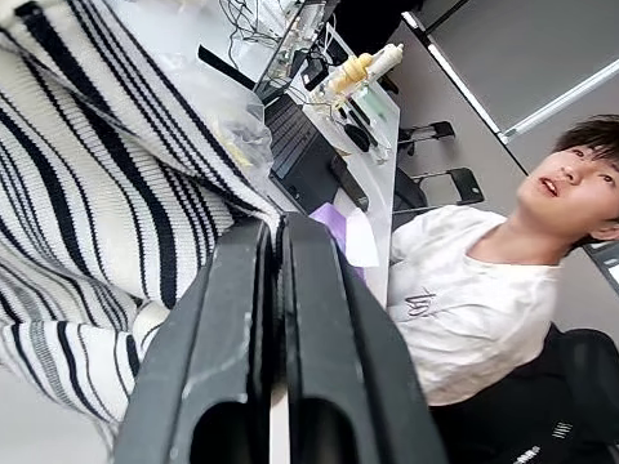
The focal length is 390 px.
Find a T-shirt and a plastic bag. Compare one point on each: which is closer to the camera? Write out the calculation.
T-shirt: pixel (471, 317), depth ≈ 68.9 cm
Plastic bag: pixel (250, 134), depth ≈ 59.7 cm
Compare the depths: 59.7 < 68.9
Closer to the camera: plastic bag
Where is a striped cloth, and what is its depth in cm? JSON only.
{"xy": [56, 195], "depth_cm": 11.0}
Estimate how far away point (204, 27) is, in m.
0.790
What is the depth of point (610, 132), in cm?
65.4
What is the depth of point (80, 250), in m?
0.118
